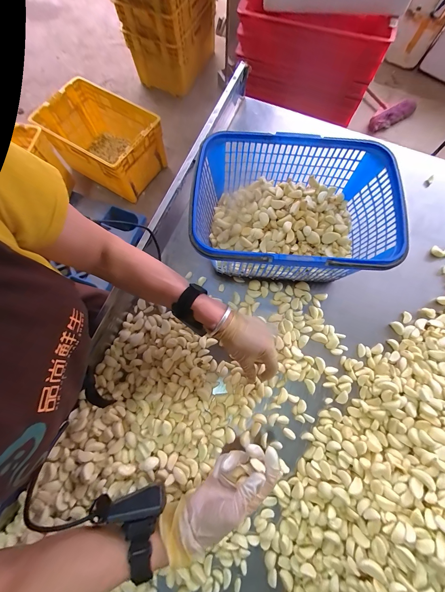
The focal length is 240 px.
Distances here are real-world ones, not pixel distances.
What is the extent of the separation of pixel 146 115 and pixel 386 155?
1.437m

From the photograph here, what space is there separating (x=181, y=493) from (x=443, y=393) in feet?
1.556

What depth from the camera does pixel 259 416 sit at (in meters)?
0.448

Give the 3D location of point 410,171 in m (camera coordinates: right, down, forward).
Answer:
(0.463, -0.308, 0.604)

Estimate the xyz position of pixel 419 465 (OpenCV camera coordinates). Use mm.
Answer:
(305, 263, 380)

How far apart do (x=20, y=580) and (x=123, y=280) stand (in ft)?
1.122

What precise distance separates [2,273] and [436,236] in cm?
74.9

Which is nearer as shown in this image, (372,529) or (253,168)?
(372,529)

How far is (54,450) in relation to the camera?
1.290 ft

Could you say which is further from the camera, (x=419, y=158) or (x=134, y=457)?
(x=419, y=158)

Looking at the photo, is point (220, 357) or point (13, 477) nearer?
point (13, 477)

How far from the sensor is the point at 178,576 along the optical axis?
1.264 ft

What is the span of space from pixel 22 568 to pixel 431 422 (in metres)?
0.584

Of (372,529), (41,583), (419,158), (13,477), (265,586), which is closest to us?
(13,477)

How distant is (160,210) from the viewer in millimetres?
479

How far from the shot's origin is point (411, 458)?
1.285 ft

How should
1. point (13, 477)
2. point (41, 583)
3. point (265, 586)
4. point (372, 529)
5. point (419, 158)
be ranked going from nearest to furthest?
point (13, 477)
point (41, 583)
point (372, 529)
point (265, 586)
point (419, 158)

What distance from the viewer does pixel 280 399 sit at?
0.450 m

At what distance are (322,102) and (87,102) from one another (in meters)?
1.394

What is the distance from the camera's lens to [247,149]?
1.452ft

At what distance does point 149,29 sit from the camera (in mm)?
1515

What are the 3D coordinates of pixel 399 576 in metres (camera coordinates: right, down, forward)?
(0.239, 0.380, 0.330)

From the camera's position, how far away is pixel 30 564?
26.7 cm
